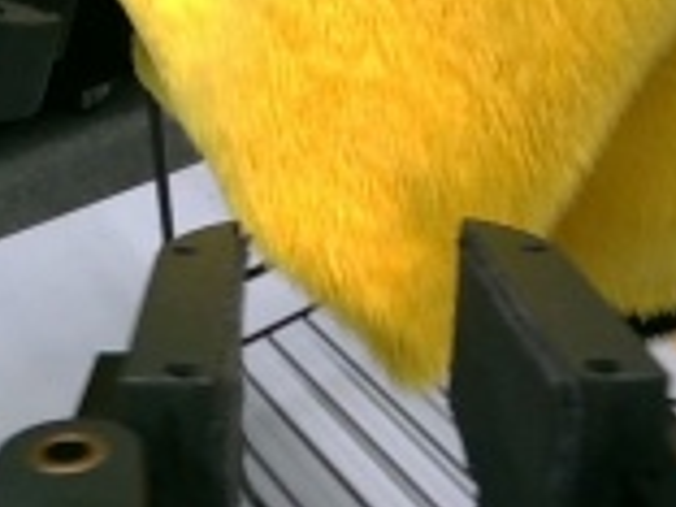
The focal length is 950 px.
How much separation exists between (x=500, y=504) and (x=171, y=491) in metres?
0.032

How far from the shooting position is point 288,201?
0.147 metres

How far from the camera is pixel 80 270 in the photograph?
1.451 ft

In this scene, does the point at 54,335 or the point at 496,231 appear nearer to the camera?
the point at 496,231

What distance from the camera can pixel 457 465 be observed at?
0.364m

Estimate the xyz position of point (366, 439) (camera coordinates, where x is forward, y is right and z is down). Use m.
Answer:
(0.372, 0.010, 0.073)

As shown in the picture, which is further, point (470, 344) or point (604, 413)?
point (470, 344)

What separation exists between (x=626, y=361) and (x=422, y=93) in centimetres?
6.9

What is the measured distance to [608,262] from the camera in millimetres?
153

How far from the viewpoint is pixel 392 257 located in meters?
0.142

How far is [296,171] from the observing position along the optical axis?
0.479 ft

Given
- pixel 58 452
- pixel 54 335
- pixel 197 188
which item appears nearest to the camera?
pixel 58 452

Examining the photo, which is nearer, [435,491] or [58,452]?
[58,452]

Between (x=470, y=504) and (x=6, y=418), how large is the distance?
0.186m

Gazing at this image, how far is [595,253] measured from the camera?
0.153m

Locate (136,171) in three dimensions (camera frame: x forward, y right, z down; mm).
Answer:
(1583, -345, -141)

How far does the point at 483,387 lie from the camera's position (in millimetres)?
93

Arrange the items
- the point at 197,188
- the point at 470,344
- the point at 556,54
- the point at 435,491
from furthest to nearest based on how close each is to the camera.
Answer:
the point at 197,188, the point at 435,491, the point at 556,54, the point at 470,344

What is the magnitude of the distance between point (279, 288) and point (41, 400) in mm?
119

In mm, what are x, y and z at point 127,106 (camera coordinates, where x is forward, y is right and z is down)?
(1724, -392, -274)

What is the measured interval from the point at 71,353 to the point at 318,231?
0.284 m

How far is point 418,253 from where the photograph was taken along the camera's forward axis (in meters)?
0.140

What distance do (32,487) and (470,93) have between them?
0.291 ft
